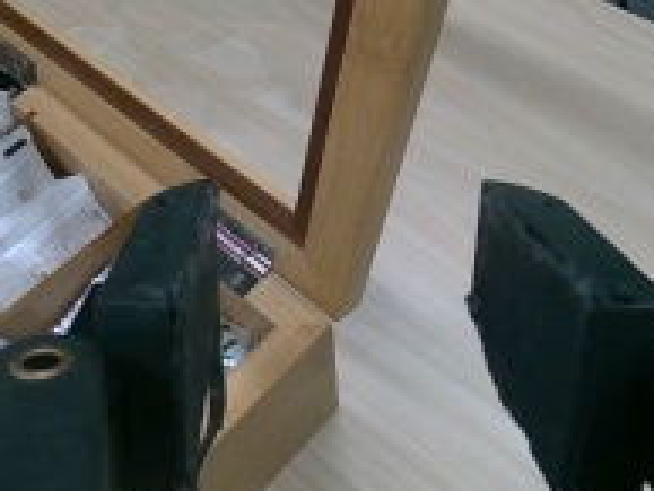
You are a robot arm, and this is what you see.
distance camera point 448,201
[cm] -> 34cm
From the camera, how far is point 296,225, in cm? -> 22cm
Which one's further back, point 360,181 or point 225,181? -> point 225,181
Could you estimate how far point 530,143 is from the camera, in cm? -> 36cm
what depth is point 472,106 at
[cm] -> 37cm
